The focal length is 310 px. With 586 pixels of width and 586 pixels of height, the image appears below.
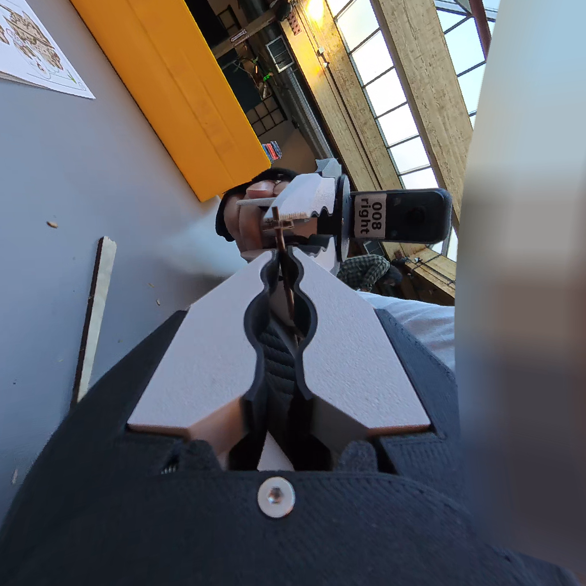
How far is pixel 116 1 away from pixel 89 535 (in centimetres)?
44.5

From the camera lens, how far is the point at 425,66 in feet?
12.195

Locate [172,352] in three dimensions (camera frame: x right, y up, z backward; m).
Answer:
(-0.031, -0.015, -0.082)

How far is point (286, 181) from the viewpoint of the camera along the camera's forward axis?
0.730ft

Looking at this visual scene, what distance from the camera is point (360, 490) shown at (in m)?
0.053

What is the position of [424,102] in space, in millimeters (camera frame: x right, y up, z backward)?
(1650, 2402, -3868)

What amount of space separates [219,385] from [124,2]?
1.382 feet

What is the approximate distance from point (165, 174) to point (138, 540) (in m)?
0.334

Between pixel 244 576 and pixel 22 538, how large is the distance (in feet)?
0.119

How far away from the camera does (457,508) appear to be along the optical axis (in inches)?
2.02

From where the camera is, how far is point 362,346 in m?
0.084

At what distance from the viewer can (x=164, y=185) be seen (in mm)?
302

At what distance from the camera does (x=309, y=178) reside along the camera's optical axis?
18.5cm

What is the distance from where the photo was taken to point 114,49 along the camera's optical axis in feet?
1.052

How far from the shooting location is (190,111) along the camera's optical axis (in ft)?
1.138

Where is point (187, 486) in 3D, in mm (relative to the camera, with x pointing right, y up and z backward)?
(-17, -32, -53)
